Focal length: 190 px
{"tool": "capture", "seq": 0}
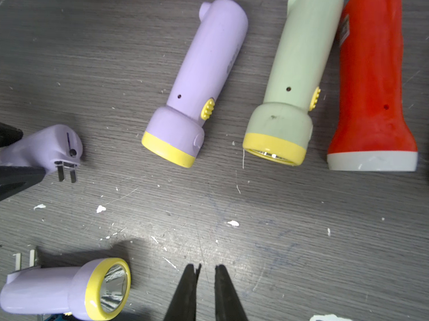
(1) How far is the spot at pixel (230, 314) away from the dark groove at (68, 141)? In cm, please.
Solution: 19.1 centimeters
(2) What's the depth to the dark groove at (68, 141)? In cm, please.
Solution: 17.4 centimeters
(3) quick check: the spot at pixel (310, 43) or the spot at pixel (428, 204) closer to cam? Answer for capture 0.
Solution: the spot at pixel (310, 43)
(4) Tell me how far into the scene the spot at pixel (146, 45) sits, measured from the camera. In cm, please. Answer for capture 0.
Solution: 18.6 centimeters
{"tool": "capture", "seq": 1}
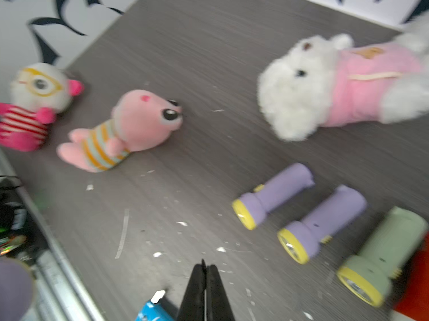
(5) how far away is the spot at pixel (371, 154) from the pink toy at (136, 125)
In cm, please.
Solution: 37.6 centimeters
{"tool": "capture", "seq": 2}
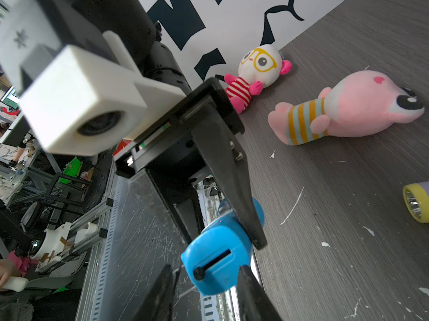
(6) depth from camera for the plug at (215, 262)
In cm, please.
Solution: 10.3 centimeters
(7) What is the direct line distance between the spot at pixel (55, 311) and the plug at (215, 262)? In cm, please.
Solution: 97.7 centimeters
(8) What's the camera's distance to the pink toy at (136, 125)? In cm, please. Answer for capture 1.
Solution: 30.5 centimeters
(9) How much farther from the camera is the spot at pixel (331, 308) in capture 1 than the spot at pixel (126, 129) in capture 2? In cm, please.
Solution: 15.1 centimeters
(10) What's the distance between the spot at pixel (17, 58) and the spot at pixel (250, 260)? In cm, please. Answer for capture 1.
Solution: 70.7 centimeters
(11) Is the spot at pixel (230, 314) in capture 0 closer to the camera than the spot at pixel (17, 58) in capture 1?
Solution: yep
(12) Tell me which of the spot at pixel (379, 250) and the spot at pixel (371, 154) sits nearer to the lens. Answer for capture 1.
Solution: the spot at pixel (379, 250)
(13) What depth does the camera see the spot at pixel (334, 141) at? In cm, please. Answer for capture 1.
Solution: 32.6 centimeters
